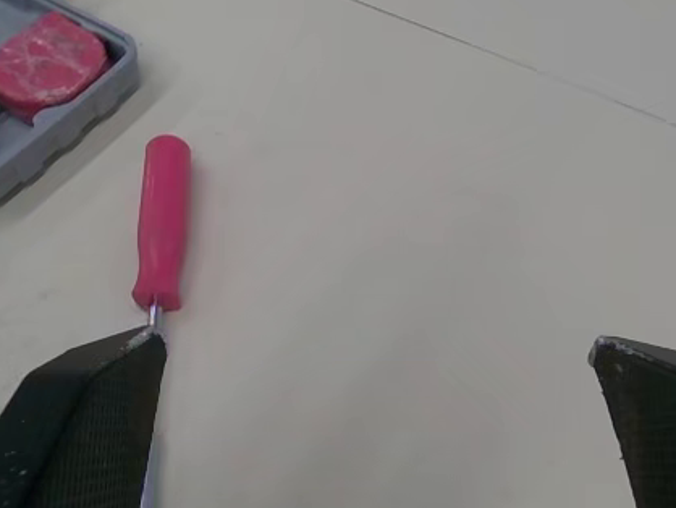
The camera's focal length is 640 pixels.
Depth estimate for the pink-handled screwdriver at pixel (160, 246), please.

26.5 centimeters

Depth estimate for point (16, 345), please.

25.3 centimeters

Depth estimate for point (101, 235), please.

28.3 centimeters

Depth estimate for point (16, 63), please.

31.9 centimeters

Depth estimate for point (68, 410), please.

6.5 centimeters

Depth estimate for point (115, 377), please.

7.8 centimeters

